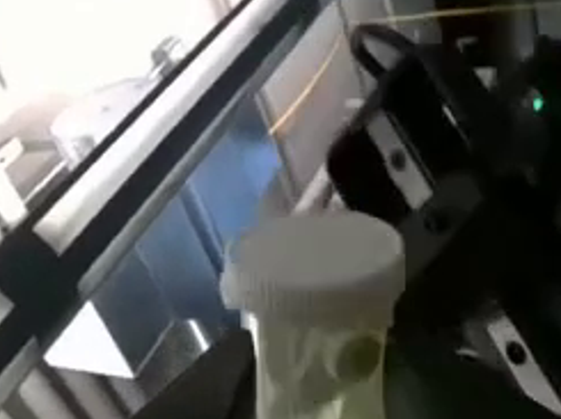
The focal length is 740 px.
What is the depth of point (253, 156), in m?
2.221
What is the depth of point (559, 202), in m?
0.181
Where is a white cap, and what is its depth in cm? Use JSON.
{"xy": [314, 264], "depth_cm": 9.7}
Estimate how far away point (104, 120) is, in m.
1.801
